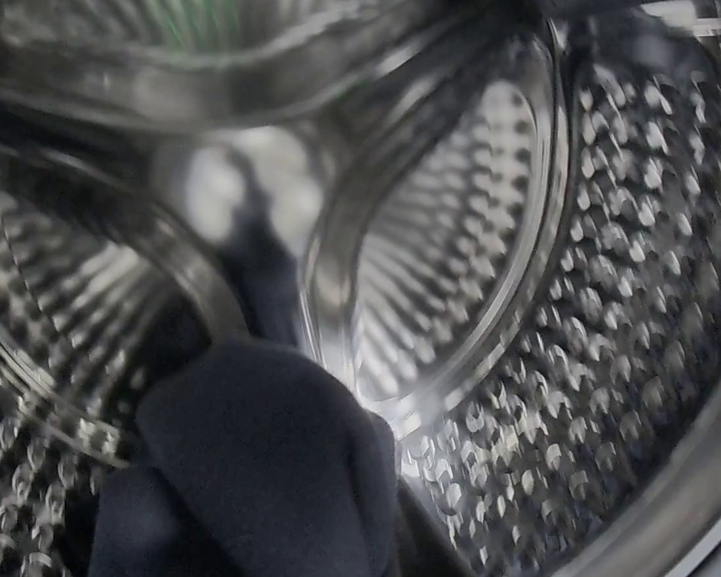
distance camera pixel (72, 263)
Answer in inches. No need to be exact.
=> 7
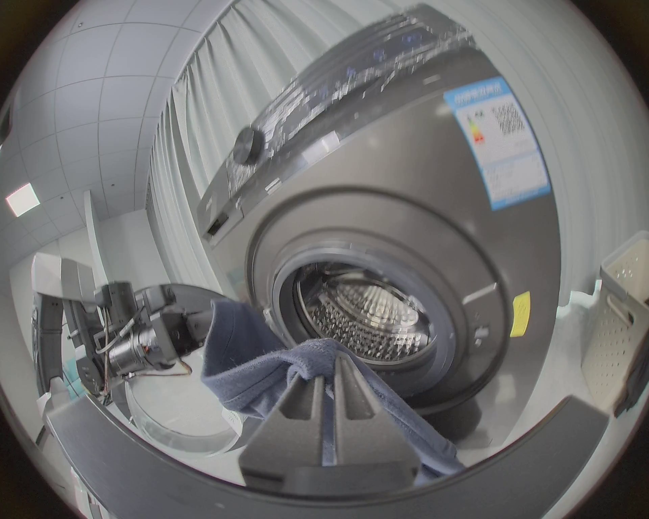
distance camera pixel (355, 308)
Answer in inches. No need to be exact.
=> 24
